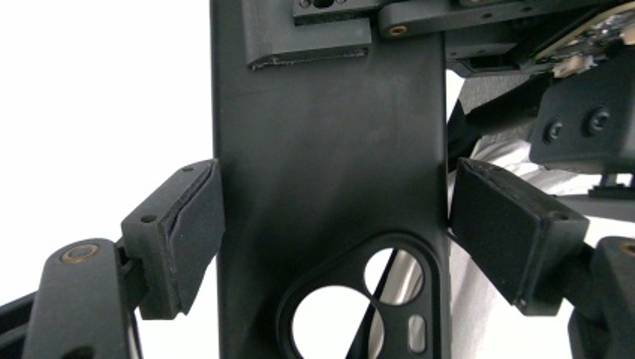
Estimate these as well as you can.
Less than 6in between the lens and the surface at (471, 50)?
yes
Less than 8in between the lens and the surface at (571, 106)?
yes
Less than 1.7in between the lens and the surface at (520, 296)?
no
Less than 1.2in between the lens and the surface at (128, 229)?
no
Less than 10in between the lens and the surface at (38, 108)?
yes
